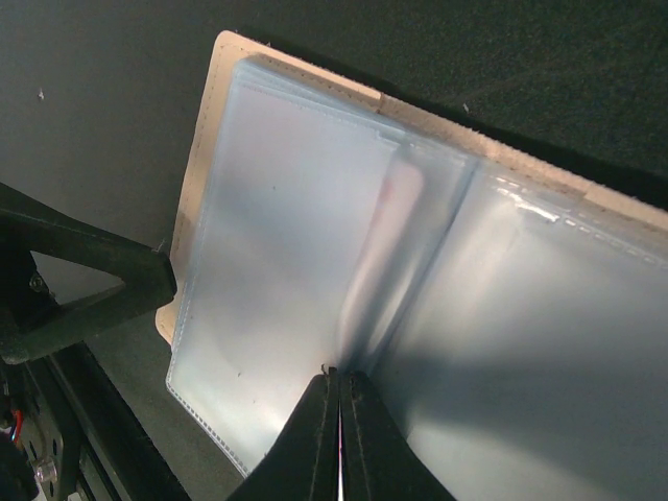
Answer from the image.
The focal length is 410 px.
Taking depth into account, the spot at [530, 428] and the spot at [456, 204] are 3.9cm apart.
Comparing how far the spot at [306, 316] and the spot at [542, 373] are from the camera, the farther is the spot at [306, 316].
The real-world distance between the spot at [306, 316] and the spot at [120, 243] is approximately 6.4cm.
